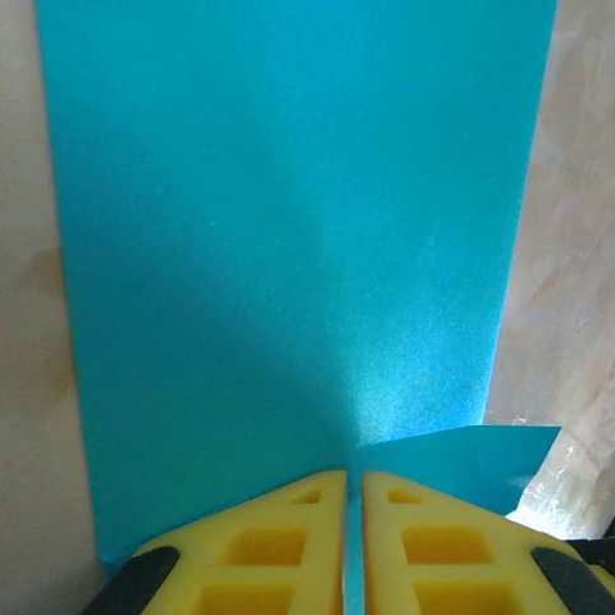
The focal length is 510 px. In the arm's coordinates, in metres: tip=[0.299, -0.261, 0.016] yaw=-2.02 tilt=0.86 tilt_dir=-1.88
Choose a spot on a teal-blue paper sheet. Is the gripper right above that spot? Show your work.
Teal-blue paper sheet: pixel (290, 176)
Spot straight below the gripper: (338, 486)
Offset right in the image ~ -0.010 m
Offset up in the image ~ 0.058 m
Image right, in the arm's axes = (cos(yaw), sin(yaw)) = (cos(-2.02), sin(-2.02)) = (-0.434, -0.901)
Image up, in the arm's axes = (-sin(yaw), cos(yaw)) = (0.901, -0.434)
Move = offset right * image right + offset up * image up = -0.010 * (-0.434, -0.901) + 0.058 * (0.901, -0.434) = (0.057, -0.016) m
Target = tip + move = (0.299, -0.261) + (0.057, -0.016) = (0.356, -0.277) m
Length of the move = sqrt(0.057**2 + (-0.016)**2) = 0.059 m
Lined up (within 0.02 m)? 0.059 >= 0.02, so no
